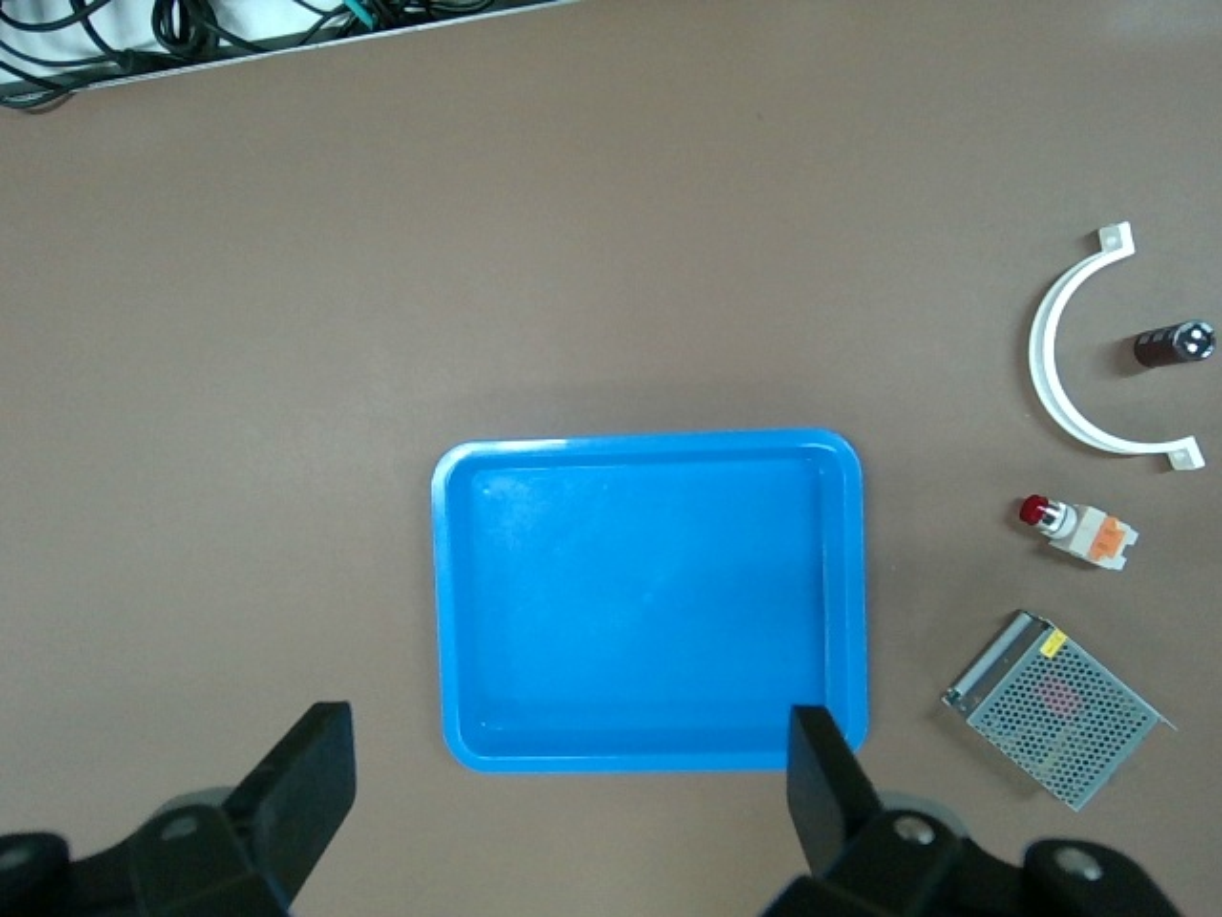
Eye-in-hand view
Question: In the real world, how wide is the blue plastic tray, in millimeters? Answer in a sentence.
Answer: My estimate is 331mm.

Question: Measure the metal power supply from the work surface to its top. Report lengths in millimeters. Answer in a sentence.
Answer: It's 42mm tall.

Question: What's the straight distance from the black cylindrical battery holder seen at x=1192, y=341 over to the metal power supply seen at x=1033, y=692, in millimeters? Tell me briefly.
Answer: Around 283mm, point to point.

